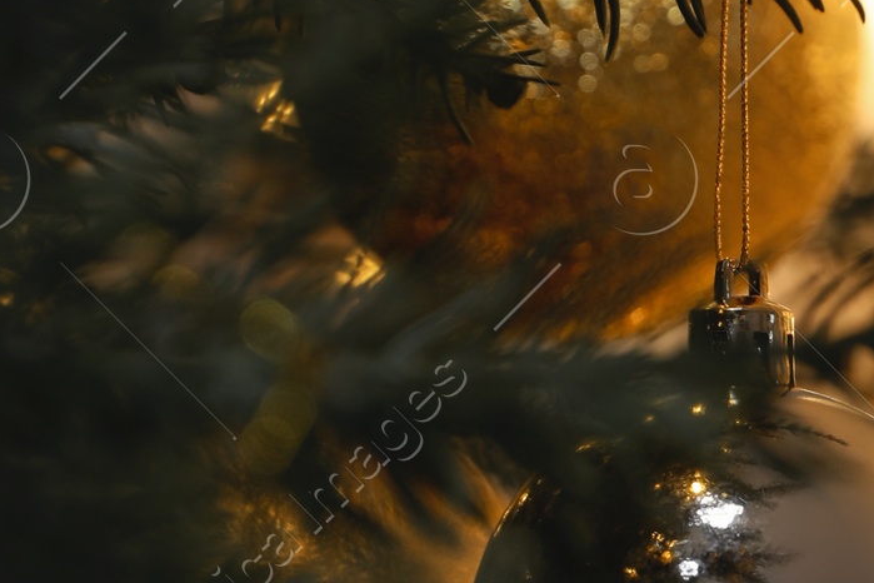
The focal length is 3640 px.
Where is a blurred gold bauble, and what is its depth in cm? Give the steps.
Position in the image: (627, 154)
Edge pixels: (375, 244), (860, 64)
Span in the image = √((860 - 375)² + (244 - 64)²) = 517 px
Real span ≈ 7.3 cm
Depth = focal length · real span / span in the image = 3640 · 7.3 / 517 = 51.4 cm
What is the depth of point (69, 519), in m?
0.345
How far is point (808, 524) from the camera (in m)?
0.477
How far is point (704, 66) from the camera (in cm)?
52.4
